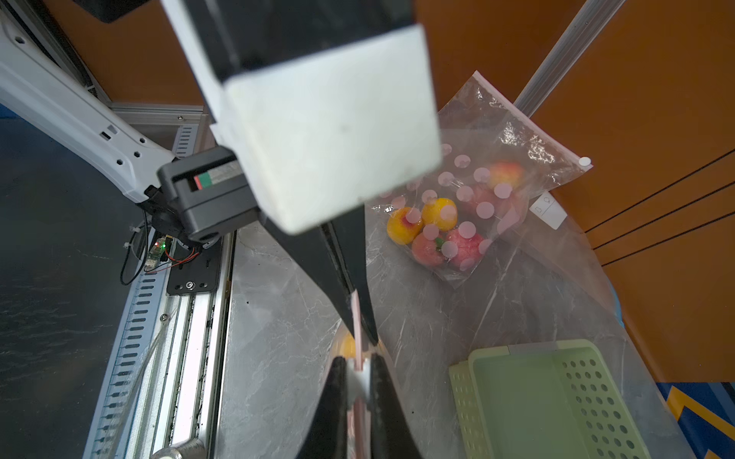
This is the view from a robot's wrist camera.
Input: So how far away from us is the pink zipper strip at 356,305 in this picture (centimeters)? Digits only.
Output: 12
Input: What's the distance between pixel 108,386 and the pink zipper strip at 356,305 (centimeters)? Digits only.
Output: 43
Input: Is pixel 201,385 at less than 20 cm from the camera? Return a boolean.
Output: False
Input: For this image, is the camera closer to pixel 152,385 or not, when compared with pixel 112,241? Return a boolean.
Output: True
